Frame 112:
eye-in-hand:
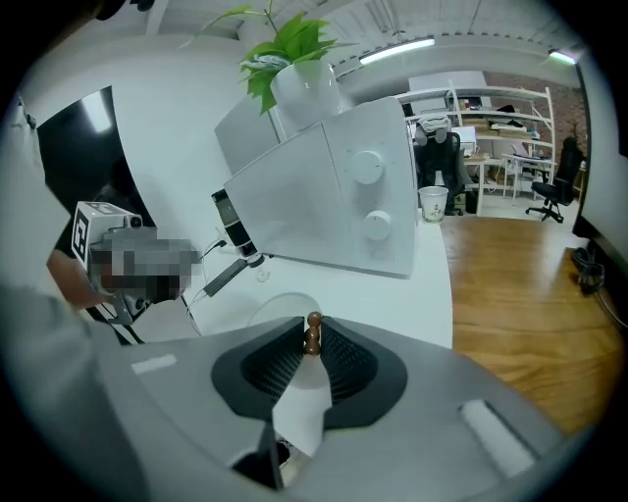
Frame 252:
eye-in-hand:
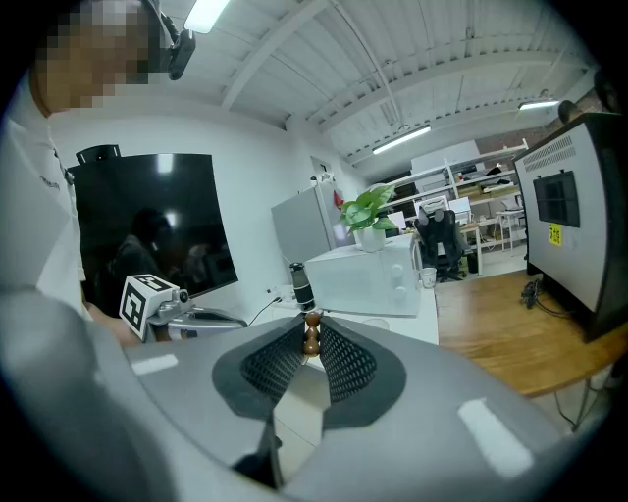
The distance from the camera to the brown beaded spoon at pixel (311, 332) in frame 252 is 10 centimeters.
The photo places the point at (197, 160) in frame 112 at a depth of 75 centimeters.
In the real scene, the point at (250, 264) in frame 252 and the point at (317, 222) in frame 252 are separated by 64 centimeters, point to point.
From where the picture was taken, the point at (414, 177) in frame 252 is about 271 centimeters away.
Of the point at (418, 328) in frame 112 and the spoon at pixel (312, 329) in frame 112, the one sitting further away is the point at (418, 328) in frame 112.
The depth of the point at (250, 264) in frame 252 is 115 centimeters.
